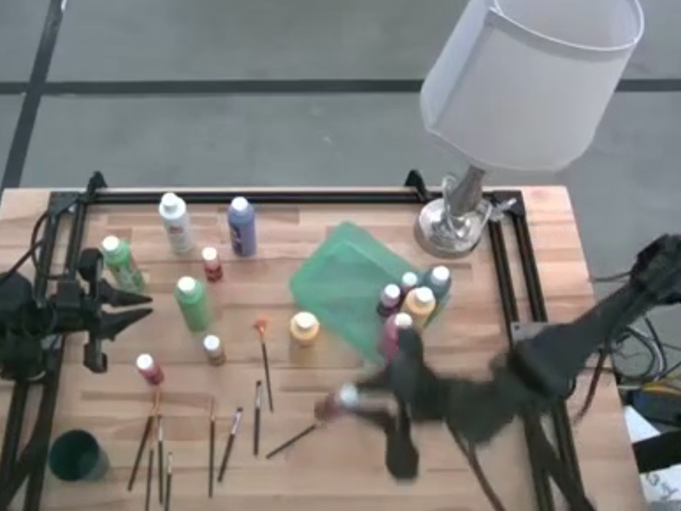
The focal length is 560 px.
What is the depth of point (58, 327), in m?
0.83
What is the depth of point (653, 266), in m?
0.64
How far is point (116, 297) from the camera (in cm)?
85.0
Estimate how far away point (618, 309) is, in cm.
63.5
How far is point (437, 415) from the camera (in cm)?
65.9
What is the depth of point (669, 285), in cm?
63.3
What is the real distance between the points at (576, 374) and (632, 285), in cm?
12.9
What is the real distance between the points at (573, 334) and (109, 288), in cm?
62.6
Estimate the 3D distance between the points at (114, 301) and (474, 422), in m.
0.55
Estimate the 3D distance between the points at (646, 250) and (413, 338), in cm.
30.9
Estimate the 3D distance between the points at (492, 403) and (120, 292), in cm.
54.8
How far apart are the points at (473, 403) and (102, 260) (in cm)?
59.2
